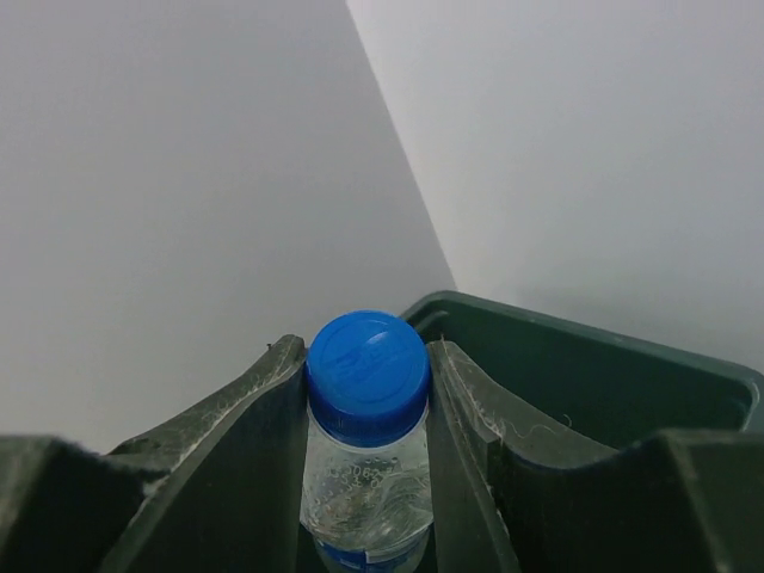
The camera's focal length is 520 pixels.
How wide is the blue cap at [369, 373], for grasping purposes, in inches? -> About 1.1 inches
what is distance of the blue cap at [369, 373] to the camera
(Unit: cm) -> About 11.9 centimetres
